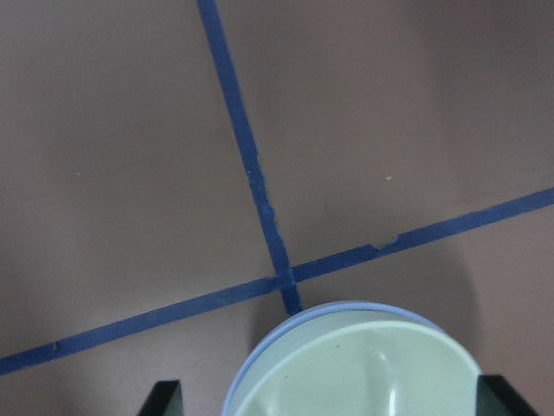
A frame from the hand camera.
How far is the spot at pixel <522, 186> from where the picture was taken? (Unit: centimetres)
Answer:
28.4 cm.
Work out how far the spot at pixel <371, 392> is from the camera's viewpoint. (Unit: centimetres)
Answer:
26.9 cm.
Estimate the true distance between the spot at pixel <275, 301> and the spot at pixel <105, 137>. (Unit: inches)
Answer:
5.3 in.
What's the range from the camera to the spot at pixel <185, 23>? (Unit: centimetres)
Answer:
27.0 cm.
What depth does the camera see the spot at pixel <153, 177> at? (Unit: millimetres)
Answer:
276 mm.
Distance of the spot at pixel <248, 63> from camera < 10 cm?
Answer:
Nope.
